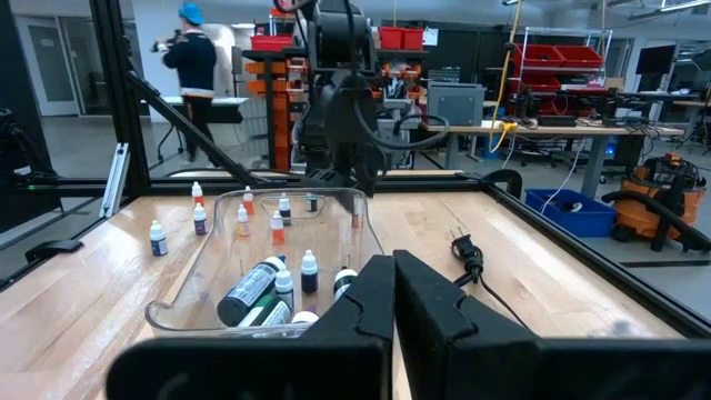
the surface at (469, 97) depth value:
223 cm
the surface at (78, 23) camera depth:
400 cm
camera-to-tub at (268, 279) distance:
37 cm
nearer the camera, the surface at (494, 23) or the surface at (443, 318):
the surface at (443, 318)
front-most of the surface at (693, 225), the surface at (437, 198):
the surface at (437, 198)
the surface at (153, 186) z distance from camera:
70 cm
